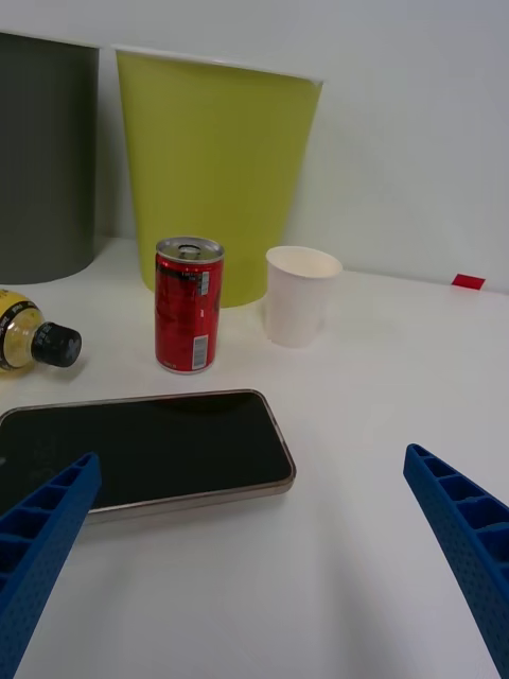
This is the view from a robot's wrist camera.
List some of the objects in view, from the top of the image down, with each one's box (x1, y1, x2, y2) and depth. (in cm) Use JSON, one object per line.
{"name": "dark gray bin", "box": [0, 34, 99, 284], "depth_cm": 36.0}
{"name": "yellow-green bin", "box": [116, 47, 321, 307], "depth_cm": 36.1}
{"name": "red soda can", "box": [155, 237, 224, 373], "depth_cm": 29.8}
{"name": "white paper cup", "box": [266, 246, 343, 348], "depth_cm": 36.5}
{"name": "yellow bottle", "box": [0, 289, 82, 375], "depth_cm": 30.4}
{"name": "black smartphone", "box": [0, 390, 296, 515], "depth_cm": 23.5}

